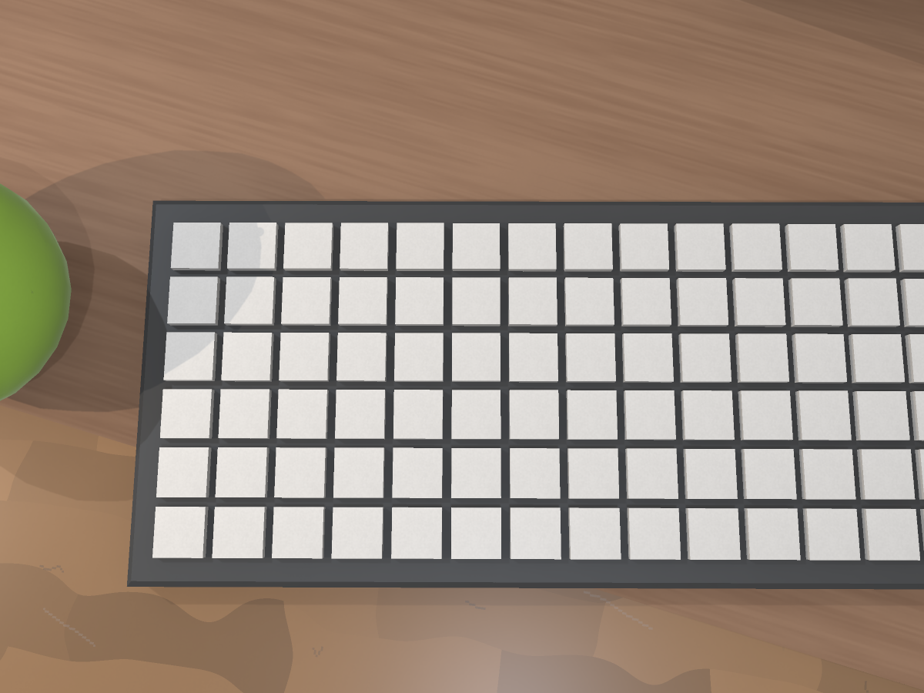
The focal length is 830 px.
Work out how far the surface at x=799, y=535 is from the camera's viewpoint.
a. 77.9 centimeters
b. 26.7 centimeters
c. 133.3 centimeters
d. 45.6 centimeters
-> b
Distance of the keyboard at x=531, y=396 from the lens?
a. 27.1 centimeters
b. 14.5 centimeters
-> a
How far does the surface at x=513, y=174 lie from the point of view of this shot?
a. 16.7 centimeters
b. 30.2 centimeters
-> b
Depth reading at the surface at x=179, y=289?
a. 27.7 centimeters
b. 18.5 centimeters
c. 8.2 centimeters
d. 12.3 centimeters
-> a
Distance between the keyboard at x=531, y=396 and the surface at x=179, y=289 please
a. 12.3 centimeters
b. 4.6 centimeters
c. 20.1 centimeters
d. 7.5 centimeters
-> a
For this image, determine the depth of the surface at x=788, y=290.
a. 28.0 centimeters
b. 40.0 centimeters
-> a
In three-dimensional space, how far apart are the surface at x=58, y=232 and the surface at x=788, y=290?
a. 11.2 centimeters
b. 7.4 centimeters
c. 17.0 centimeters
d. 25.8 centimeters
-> d
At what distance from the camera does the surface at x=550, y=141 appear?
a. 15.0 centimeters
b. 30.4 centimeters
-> b
